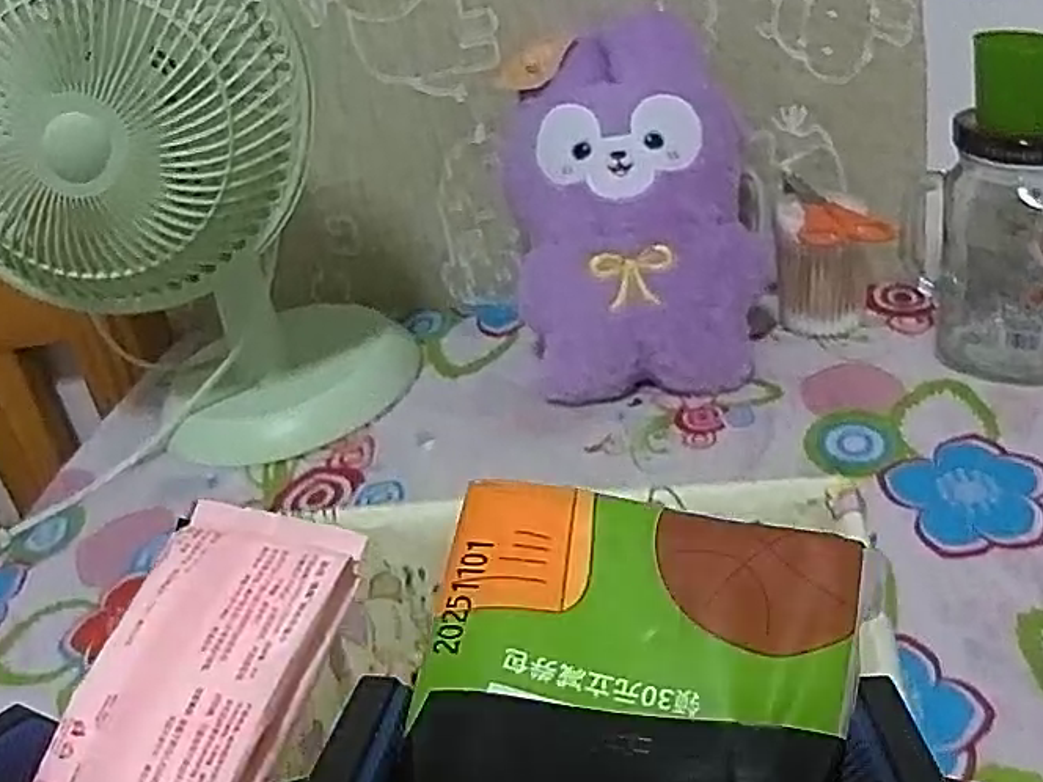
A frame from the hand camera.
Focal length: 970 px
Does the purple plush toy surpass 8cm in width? Yes
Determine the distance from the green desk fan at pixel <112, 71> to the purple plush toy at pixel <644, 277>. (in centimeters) About 28.8cm
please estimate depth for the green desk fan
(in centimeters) About 36.3cm
